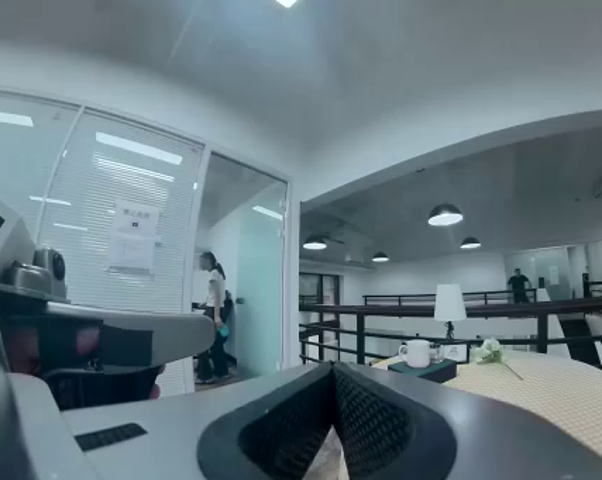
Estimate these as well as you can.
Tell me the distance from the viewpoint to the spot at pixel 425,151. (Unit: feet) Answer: 4.6 feet
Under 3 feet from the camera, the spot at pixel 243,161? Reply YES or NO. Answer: NO
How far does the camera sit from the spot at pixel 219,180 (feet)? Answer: 6.3 feet
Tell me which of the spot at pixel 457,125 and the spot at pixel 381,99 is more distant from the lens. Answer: the spot at pixel 381,99
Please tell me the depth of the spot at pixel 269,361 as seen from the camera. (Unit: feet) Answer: 6.6 feet
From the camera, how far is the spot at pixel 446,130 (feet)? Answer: 4.2 feet
